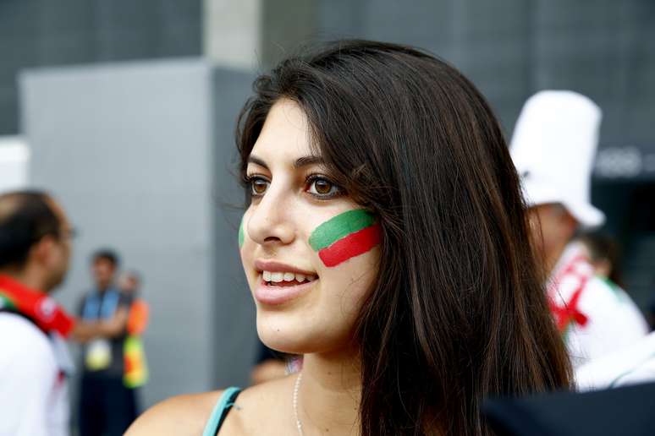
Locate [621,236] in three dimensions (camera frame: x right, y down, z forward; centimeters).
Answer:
(391, 24, 1240)

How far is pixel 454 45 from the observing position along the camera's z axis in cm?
1194

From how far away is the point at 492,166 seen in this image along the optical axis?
1952 mm

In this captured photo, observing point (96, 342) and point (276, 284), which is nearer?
point (276, 284)

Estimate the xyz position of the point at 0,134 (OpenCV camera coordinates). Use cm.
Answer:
(-473, -121, 1351)

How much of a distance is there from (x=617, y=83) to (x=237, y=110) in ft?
17.2

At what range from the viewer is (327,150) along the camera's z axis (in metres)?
1.84

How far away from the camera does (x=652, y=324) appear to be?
7.13 meters

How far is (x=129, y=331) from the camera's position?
735 centimetres

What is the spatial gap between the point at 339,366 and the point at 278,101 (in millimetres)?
580

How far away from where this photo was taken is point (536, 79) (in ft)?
38.3

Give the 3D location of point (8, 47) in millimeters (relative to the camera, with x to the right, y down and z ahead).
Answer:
(-4610, -2460, 13469)

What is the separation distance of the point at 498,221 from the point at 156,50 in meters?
11.0

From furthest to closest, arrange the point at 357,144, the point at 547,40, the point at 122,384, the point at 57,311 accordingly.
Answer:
the point at 547,40 > the point at 122,384 > the point at 57,311 > the point at 357,144

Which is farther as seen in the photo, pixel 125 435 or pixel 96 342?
pixel 96 342

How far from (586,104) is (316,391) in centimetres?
206

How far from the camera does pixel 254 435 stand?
201 centimetres

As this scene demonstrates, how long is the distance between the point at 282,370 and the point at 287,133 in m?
3.14

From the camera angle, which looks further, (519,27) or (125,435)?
(519,27)

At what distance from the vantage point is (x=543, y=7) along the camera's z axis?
11.7 metres

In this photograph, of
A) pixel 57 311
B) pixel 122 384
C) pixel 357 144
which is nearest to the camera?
pixel 357 144

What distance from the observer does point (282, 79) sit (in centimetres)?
204

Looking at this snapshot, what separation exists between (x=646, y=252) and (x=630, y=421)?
1236 centimetres
